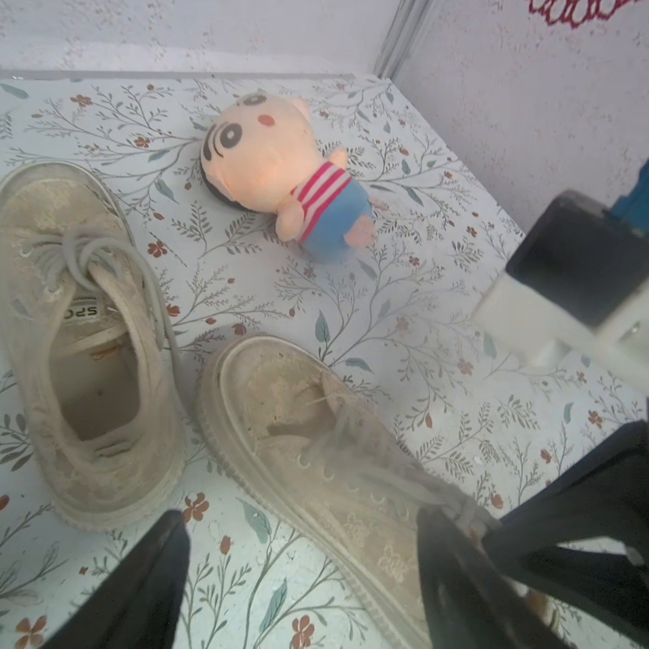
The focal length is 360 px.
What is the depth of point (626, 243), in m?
0.096
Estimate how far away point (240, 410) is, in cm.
22.4
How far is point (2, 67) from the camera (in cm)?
37.4
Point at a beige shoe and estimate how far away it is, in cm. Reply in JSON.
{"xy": [72, 289], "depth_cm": 19.4}
